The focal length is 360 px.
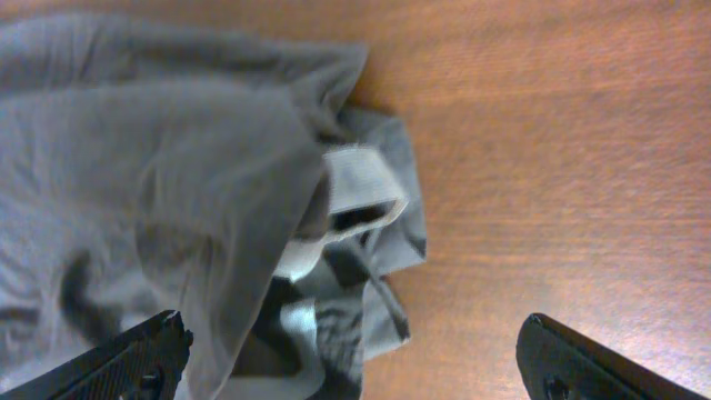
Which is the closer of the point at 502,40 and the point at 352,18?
the point at 502,40

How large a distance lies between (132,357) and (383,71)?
0.671 ft

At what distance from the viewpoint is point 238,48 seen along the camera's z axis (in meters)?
0.248

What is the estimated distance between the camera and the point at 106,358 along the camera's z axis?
2.59 inches

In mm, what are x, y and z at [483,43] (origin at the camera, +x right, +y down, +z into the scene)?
(78, -92, 213)

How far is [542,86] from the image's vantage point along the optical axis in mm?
204

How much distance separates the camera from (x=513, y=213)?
0.209m

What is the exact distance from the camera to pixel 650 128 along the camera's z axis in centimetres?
19.0

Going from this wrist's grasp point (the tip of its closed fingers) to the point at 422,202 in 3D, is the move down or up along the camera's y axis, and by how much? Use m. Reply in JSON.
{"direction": "up", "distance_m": 0.032}

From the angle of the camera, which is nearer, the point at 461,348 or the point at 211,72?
the point at 461,348

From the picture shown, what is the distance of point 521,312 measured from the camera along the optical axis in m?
0.207

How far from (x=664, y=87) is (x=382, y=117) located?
0.151 meters

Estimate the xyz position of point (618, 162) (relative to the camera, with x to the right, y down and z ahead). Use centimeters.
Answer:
(14.4, -2.0, 19.4)

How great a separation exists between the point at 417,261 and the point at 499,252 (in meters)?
0.048

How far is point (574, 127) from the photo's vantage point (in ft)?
0.656

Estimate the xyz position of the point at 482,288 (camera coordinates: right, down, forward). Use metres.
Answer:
(0.077, 0.053, 0.213)

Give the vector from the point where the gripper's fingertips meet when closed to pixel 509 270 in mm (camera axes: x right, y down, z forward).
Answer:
(92, 7, 115)

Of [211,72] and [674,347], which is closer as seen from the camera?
[674,347]

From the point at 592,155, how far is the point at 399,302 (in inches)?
5.51

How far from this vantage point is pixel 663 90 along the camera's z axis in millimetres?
188

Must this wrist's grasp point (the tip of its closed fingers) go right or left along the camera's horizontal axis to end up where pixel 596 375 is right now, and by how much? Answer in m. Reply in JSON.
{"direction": "right", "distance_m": 0.046}

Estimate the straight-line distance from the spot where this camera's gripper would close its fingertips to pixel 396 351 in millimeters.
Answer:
149

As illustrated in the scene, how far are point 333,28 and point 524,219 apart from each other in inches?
6.74

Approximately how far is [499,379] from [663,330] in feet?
0.291

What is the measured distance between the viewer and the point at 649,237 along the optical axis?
190mm
